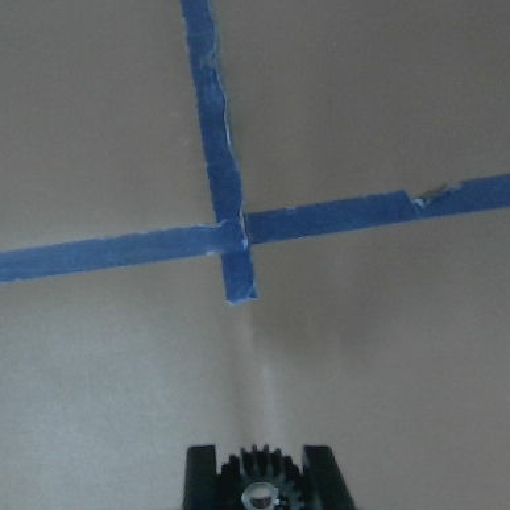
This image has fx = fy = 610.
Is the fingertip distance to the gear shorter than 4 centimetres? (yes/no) yes
